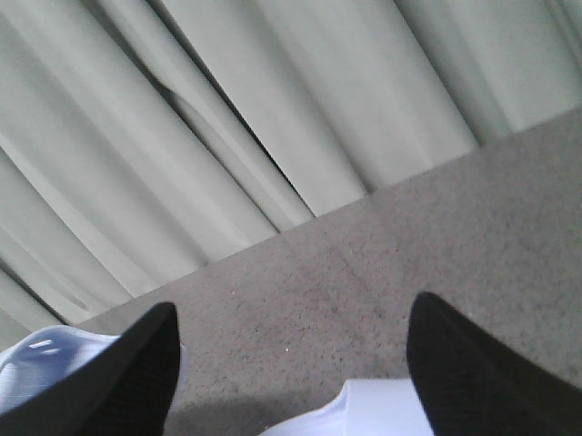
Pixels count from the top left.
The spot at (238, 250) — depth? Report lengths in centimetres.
~81.7 cm.

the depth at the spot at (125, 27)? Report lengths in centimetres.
~65.4 cm.

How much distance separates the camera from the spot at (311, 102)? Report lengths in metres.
~0.657 m.

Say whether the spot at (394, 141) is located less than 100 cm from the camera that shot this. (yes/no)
Yes.

